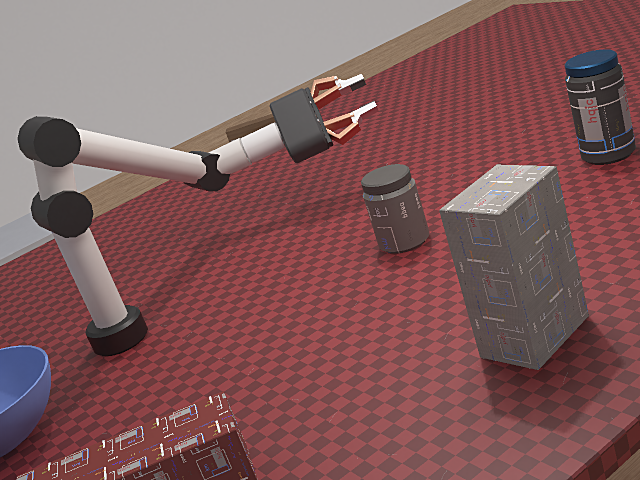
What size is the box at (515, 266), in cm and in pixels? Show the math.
Physical size ≈ 19.6 cm
Edge pixels: (493, 167), (538, 369)
Apparent size = √((538 - 493)² + (369 - 167)²) = 207 px
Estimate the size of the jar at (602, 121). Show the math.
Physical size ≈ 15.1 cm
Edge pixels: (589, 51), (611, 163)
Apparent size = √((611 - 589)² + (163 - 51)²) = 114 px
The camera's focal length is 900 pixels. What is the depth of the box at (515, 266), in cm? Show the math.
Depth = focal length · physical size / apparent size = 900 · 19.6 / 207 = 85.2 cm
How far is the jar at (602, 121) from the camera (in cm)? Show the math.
Depth = focal length · physical size / apparent size = 900 · 15.1 / 114 = 119.2 cm
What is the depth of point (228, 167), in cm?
135.2
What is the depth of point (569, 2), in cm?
206.7
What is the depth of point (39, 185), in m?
1.08
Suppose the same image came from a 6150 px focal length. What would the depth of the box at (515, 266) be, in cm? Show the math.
Depth = focal length · physical size / apparent size = 6150 · 19.6 / 207 = 582.3 cm
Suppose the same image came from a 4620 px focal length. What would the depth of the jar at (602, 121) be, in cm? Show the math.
Depth = focal length · physical size / apparent size = 4620 · 15.1 / 114 = 611.9 cm
